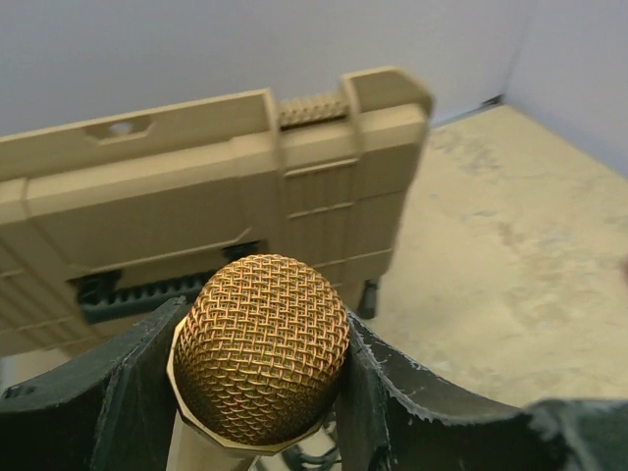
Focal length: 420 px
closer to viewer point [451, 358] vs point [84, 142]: Point [84, 142]
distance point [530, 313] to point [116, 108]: 70.0 centimetres
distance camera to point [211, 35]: 63.3 centimetres
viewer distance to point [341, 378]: 10.6 centimetres
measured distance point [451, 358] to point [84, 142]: 53.0 centimetres
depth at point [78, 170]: 27.6 centimetres
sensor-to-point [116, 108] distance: 63.5 centimetres
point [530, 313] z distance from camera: 64.2 centimetres
